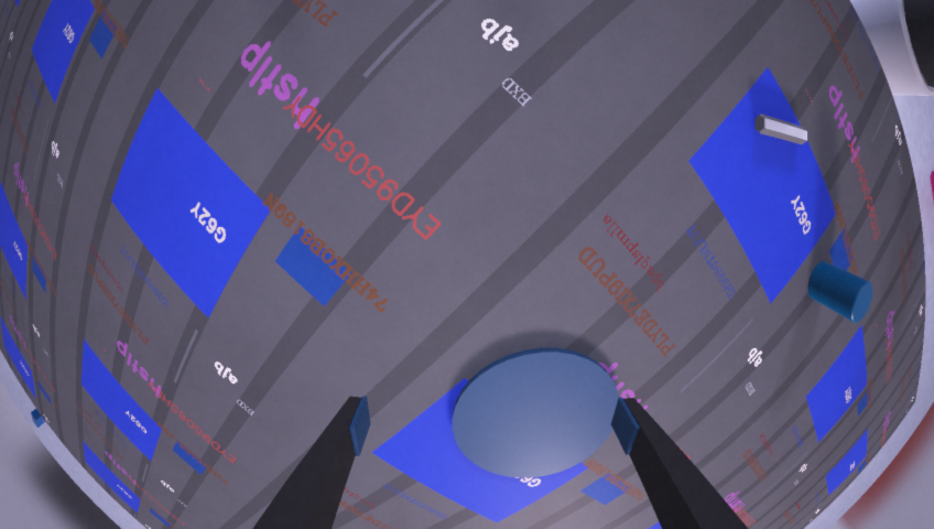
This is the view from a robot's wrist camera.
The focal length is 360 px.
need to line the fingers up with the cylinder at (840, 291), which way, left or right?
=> right
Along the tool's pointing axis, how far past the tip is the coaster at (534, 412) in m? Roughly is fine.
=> 0.05
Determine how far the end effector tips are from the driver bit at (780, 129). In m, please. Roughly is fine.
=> 0.18
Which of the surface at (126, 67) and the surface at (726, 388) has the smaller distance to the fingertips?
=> surface at (726, 388)
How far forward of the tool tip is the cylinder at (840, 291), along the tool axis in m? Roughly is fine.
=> 0.02
